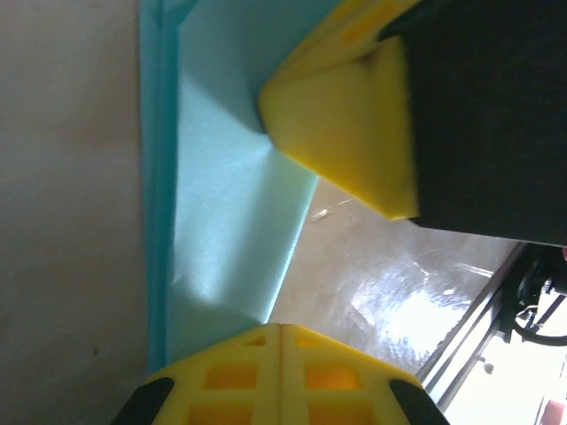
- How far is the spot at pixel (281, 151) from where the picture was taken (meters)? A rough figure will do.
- 0.09 meters, roughly.
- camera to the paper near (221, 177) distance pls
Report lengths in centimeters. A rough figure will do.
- 8 centimeters, roughly.
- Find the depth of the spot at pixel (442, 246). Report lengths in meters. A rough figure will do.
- The camera is 0.17 meters from the spot at pixel (442, 246).
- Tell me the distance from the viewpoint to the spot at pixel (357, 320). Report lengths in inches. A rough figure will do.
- It's roughly 5 inches from the lens.
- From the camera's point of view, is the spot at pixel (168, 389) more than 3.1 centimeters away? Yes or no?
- yes
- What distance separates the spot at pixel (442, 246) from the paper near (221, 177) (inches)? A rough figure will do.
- Roughly 5 inches.
